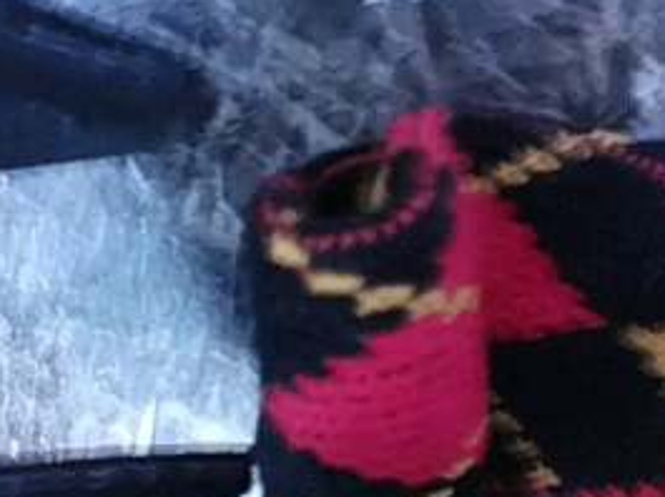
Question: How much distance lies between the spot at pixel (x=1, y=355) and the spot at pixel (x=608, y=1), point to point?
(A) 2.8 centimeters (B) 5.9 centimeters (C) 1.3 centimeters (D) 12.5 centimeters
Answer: (D) 12.5 centimeters

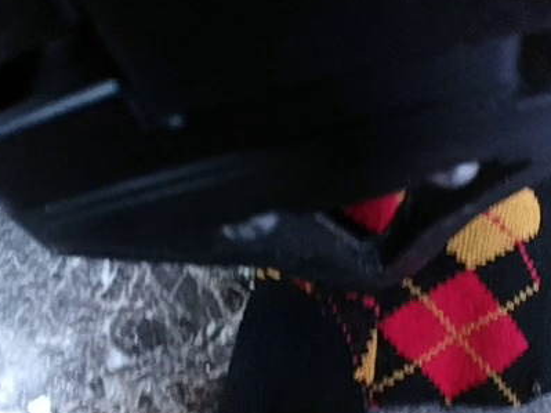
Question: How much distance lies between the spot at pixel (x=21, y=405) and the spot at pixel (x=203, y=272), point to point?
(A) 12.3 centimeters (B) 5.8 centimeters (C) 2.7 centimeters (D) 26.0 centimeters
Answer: (B) 5.8 centimeters

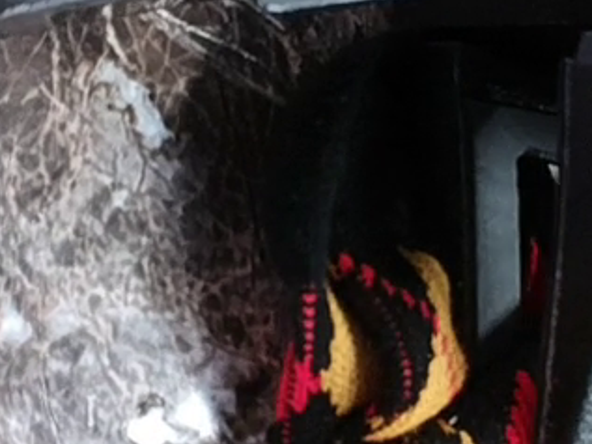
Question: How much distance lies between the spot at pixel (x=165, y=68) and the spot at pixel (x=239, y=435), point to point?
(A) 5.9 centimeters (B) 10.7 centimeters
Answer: (A) 5.9 centimeters

